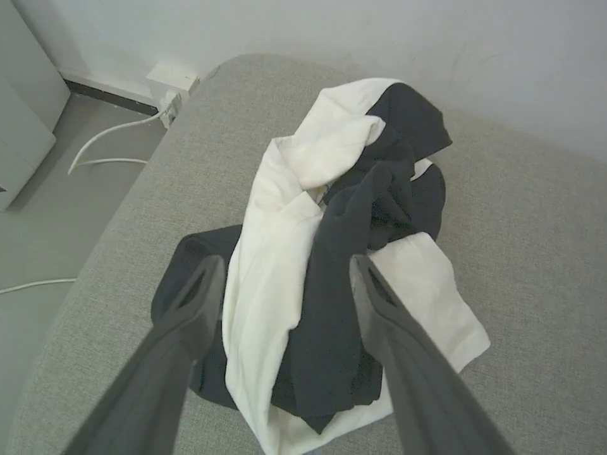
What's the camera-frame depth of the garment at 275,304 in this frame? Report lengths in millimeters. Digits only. 202
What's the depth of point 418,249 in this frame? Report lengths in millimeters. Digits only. 228
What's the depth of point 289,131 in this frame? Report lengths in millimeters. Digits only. 347
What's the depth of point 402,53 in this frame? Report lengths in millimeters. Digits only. 442
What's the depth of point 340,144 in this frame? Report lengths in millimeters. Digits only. 264
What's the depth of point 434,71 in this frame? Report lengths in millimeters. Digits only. 448
